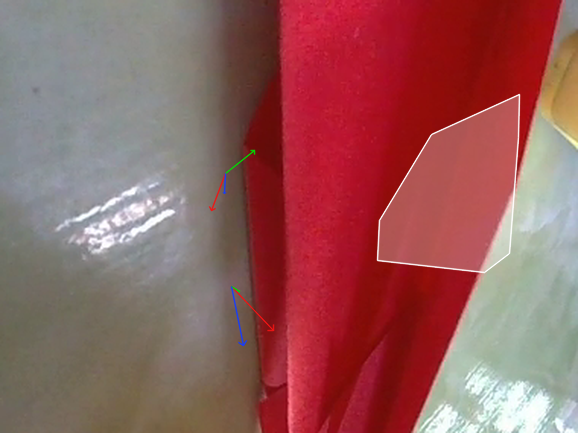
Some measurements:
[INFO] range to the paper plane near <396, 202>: 94 mm
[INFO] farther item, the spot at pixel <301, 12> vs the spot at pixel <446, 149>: the spot at pixel <446, 149>
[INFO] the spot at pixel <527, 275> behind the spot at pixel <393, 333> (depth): 54 mm
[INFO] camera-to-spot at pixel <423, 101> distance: 93 mm
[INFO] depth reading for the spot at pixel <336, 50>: 78 mm
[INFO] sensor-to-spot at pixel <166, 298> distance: 72 mm
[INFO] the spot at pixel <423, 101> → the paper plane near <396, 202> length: 16 mm
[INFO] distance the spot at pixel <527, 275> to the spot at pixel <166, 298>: 115 mm
